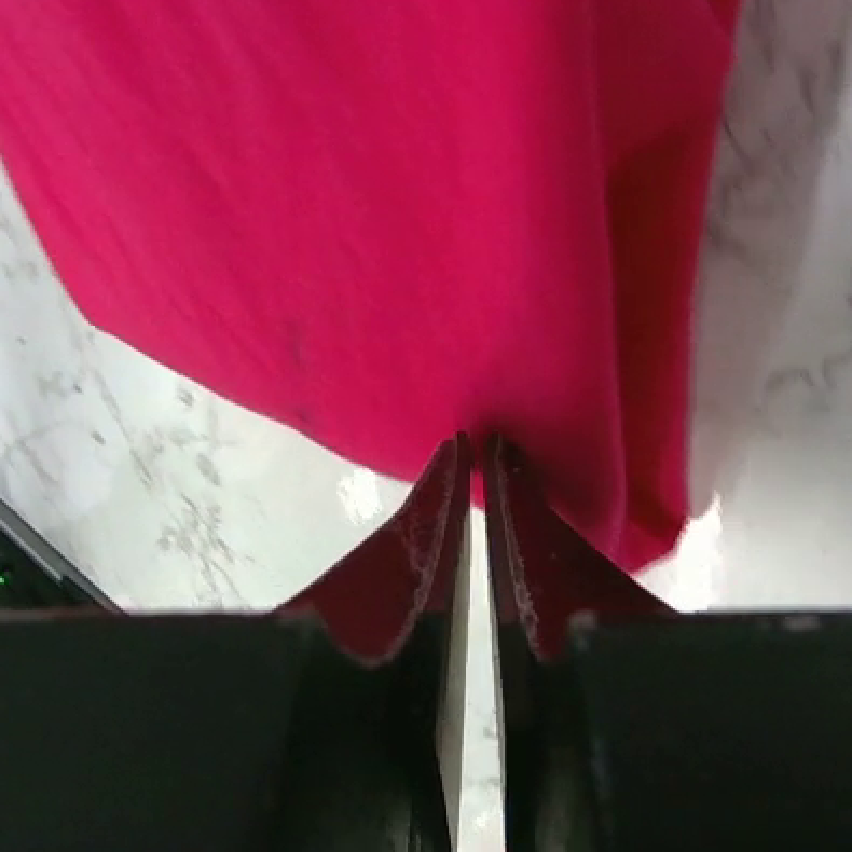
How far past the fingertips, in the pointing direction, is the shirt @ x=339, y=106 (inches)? 1.4
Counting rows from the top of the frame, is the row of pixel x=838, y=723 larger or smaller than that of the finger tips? larger
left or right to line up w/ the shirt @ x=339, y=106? left
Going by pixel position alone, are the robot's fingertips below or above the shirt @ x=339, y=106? below
